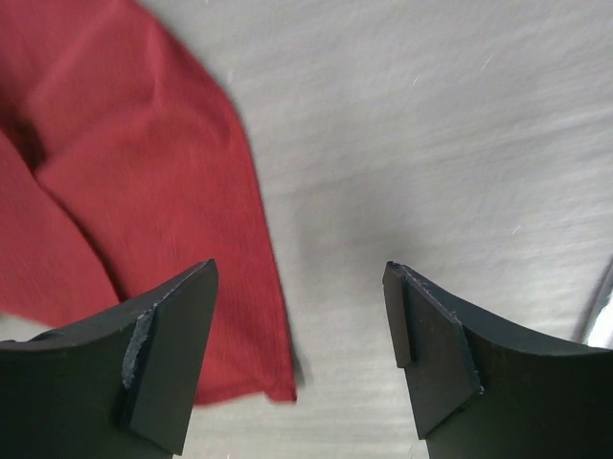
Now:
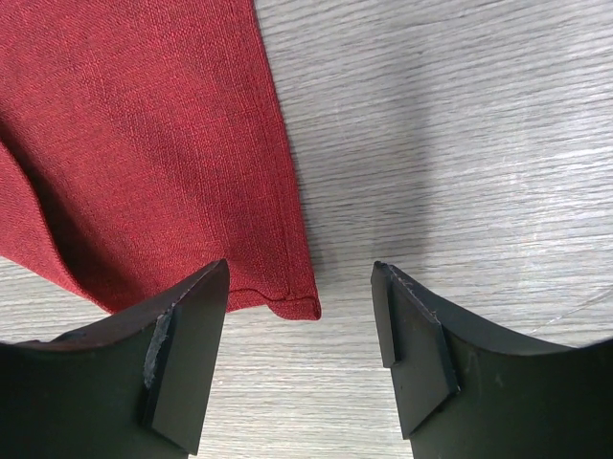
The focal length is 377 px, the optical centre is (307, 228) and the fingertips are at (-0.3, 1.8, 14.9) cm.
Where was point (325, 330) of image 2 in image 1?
[303, 416]
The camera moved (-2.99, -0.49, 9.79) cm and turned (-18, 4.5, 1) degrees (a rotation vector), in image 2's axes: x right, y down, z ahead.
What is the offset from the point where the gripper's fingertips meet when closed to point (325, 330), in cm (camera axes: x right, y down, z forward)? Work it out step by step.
Same point in image 1: (303, 416)
Lens distortion: small
Corrected for the turn = (303, 416) rotated by (18, -4.5, -1) degrees = (277, 285)
Shift in x = 277 - 325 = -48 px
Pixels from centre = 277 - 307 = -30 px
Depth = (focal length × move right - pixels from centre × move ahead) / shift = (377 × (-2.99) - (-30) × 9.79) / (-48) = (-1127.23 - (-293.7)) / (-48) = -833.53 / (-48) = 17.4 cm
Right of the camera = (x - centre x) × depth / focal length = (325 - 307) × 17.4 / 377 = 0.8 cm
Down from the camera = (y - centre y) × depth / focal length = (330 - 228) × 17.4 / 377 = 4.7 cm
Offset = (right, down, depth) - fingertips = (0.8, 4.7, 17.4) - (-0.3, 1.8, 14.9) = (1.1, 2.9, 2.5) cm
Between the fingers? no
